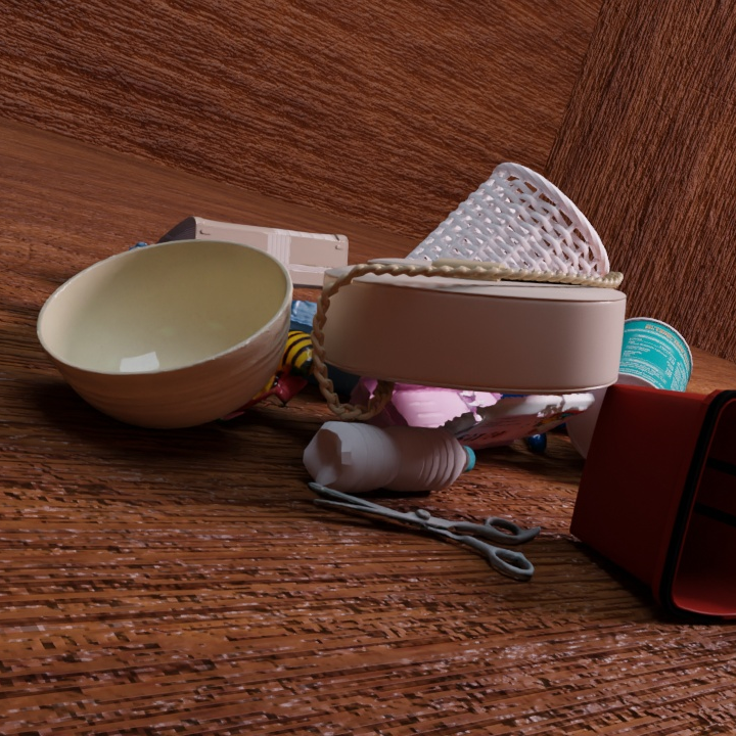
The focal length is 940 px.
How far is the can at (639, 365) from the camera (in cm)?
89.7
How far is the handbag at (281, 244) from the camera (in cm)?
99.4
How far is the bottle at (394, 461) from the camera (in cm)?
62.2
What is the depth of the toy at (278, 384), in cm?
66.5
